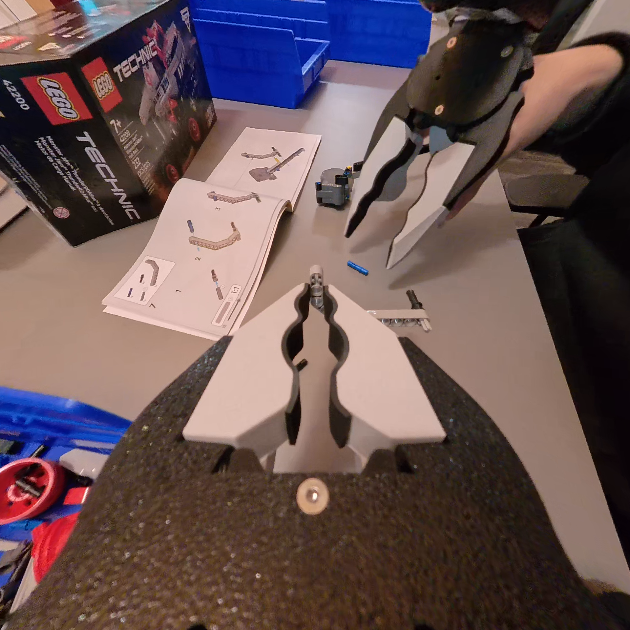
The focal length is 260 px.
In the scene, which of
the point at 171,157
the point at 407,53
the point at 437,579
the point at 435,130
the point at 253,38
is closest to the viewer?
the point at 437,579

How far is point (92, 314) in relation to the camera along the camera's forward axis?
240mm

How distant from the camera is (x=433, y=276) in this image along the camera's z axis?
0.901ft

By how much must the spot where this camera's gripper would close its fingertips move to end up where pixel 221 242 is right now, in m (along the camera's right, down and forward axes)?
(-0.097, -0.060, 0.122)

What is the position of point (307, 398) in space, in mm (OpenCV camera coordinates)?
(-6, 65, 205)

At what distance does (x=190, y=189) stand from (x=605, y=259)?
40.3cm

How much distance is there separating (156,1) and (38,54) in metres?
0.186

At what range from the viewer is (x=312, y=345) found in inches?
9.04

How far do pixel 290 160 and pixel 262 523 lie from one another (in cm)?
42.9

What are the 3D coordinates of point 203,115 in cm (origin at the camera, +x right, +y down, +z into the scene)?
(-17.0, -30.2, 40.1)

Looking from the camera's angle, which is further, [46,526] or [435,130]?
[435,130]

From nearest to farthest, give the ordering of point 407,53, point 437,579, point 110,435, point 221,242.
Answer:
point 437,579 → point 110,435 → point 221,242 → point 407,53

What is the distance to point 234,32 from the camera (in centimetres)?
40.7

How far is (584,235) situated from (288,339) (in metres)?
0.321

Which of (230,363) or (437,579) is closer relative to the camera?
(437,579)

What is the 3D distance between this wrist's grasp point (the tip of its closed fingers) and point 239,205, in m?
0.184

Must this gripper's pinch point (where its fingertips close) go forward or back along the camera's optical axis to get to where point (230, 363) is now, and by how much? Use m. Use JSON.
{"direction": "back", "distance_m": 0.067}

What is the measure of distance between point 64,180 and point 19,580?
29.3 centimetres

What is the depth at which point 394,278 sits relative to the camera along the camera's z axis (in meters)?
0.273

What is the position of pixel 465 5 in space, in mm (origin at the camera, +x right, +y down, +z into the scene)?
(79, -161, 138)

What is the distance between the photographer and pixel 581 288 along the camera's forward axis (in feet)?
0.782

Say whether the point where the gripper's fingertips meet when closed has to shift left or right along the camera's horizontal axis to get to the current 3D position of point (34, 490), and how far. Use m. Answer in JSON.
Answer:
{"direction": "left", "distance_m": 0.159}

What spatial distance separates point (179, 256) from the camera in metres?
0.273

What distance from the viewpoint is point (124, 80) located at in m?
0.246

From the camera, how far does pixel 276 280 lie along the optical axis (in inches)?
10.51

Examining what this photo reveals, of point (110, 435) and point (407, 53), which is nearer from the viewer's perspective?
point (110, 435)

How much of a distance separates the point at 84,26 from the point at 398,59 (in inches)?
26.03
